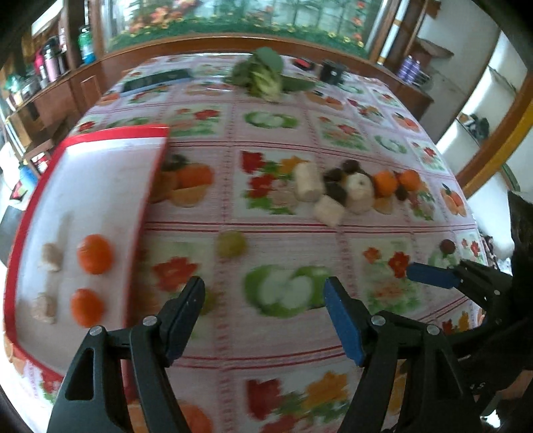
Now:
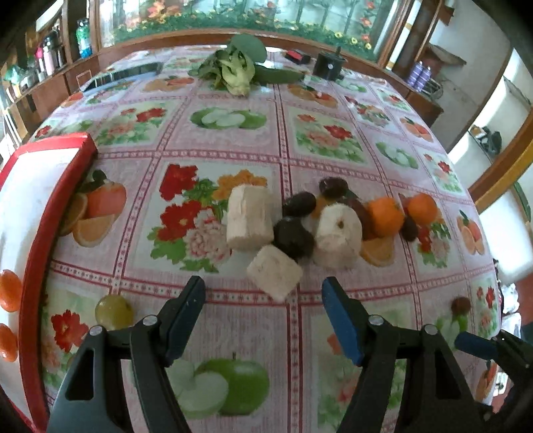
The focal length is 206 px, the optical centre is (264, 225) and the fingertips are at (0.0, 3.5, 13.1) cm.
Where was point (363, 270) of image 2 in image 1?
[375, 215]
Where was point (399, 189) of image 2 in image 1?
[393, 167]
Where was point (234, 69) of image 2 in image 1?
[268, 81]
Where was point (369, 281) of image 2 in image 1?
[379, 222]
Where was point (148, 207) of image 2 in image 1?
[234, 178]
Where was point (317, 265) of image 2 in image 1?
[348, 210]
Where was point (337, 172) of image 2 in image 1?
[350, 156]
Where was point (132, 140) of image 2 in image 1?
[199, 133]
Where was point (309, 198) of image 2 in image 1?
[339, 171]
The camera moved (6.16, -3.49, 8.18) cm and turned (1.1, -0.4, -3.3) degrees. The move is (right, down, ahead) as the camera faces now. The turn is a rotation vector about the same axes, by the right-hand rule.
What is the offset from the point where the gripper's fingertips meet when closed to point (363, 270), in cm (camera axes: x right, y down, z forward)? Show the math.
Same point in image 1: (375, 215)
Lens distortion: too large to triangulate
Depth by eye ≈ 14.4 cm
Right of the camera ≈ 7.7 cm
Down from the camera ≈ 3.5 cm
Offset = (right, down, depth) − fingertips = (7.7, 3.5, 14.4) − (0.0, 3.5, 13.1) = (7.7, 0.0, 1.3) cm
Between the fingers? no
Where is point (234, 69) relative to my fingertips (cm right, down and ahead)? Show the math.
Same point in image 1: (268, 81)
Lens distortion: too large to triangulate
Depth by eye ≈ 21.6 cm
Right of the camera ≈ -4.1 cm
Down from the camera ≈ -21.0 cm
Offset = (right, down, depth) − fingertips = (-4.1, -21.0, 21.6) − (0.0, 3.5, 13.1) = (-4.1, -24.5, 8.5) cm
Between the fingers? no
